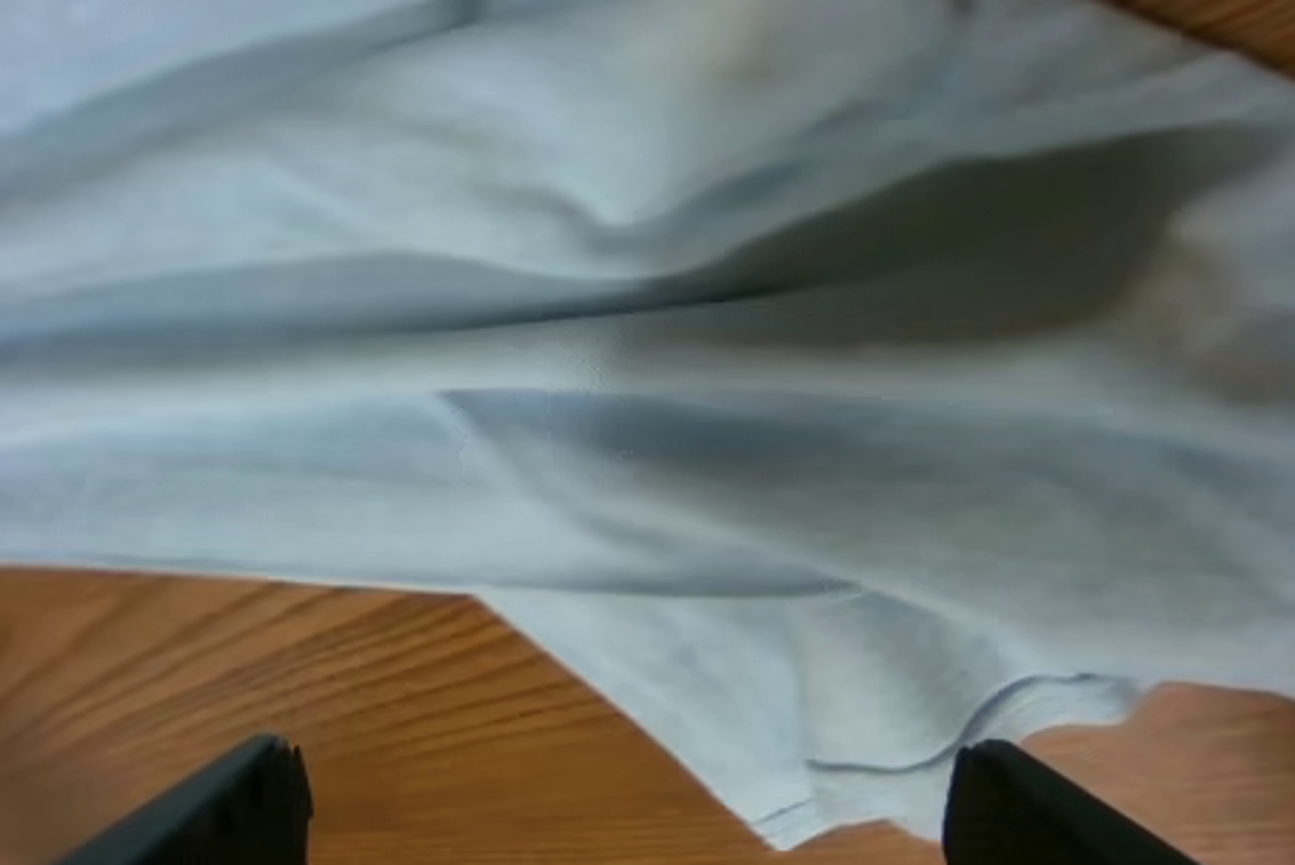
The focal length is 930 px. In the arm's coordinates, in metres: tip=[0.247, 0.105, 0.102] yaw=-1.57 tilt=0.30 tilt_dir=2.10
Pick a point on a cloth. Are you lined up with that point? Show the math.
Cloth: pixel (757, 298)
Going straight down, the gripper lands at: (786, 295)
Error right in the picture ≈ -0.006 m
Error up in the picture ≈ -0.001 m
Picture right, in the arm's axes = (cos(yaw), sin(yaw)) = (cos(-1.57), sin(-1.57)) = (0.001, -1.000)
Picture up, in the arm's axes = (-sin(yaw), cos(yaw)) = (1.000, 0.001)
Move = error right · picture right + error up · picture up = -0.006 · (0.001, -1.000) + (-0.001) · (1.000, 0.001) = (-0.001, 0.006) m
Target = tip + move = (0.247, 0.105) + (-0.001, 0.006) = (0.246, 0.111) m
Distance to move = √((-0.001)² + 0.006²) = 0.006 m
Lined up (within 0.02 m)? 0.006 < 0.02, so yes
